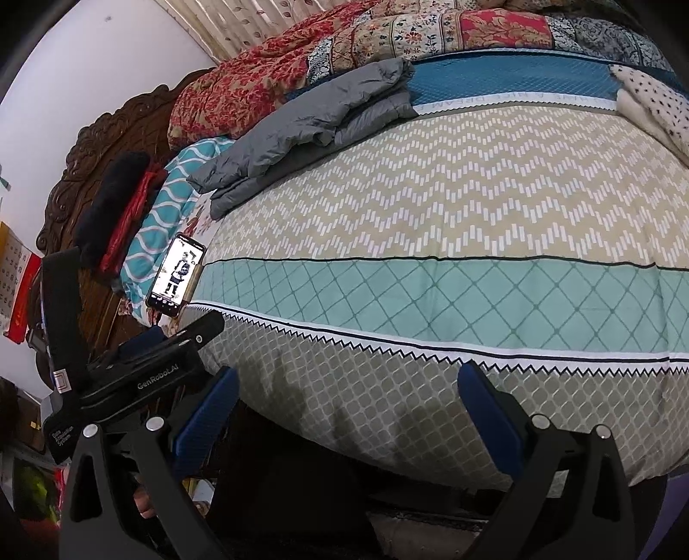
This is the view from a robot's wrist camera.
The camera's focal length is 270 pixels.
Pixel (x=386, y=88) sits 33 cm from the camera.
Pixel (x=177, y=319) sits 44 cm from the camera.
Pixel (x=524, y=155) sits 22 cm from the camera.
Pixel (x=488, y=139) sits 26 cm from the camera.
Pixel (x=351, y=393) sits 21 cm from the camera.
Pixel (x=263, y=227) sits 39 cm from the camera.
